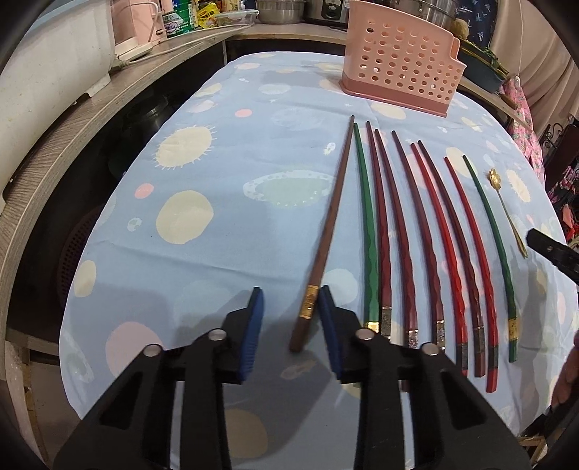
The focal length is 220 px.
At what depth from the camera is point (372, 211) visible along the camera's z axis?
0.16 metres

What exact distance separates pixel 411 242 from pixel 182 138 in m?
0.24

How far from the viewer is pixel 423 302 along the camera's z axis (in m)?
0.12

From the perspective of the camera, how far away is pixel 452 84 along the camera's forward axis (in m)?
0.21

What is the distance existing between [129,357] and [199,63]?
0.59 meters

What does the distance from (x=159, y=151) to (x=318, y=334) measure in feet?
0.73

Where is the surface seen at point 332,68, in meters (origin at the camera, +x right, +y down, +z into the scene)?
(0.078, -0.307, 0.322)

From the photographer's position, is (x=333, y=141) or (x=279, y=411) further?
(x=333, y=141)

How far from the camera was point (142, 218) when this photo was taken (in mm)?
150

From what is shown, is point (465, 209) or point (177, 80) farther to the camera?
point (177, 80)

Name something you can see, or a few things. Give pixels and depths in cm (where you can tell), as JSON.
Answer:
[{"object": "wooden counter", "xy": [90, 119]}, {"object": "pink appliance", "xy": [133, 25]}, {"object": "brown chopstick", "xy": [327, 231], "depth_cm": 14.8}]

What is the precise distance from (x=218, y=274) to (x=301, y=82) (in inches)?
11.64

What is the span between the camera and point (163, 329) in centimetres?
11.1

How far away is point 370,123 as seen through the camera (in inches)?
8.64

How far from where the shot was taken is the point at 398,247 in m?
0.14

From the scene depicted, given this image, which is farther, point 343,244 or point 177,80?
point 177,80

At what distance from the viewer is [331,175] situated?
174 millimetres

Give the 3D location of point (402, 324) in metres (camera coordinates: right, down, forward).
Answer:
(0.070, 0.056, 0.117)
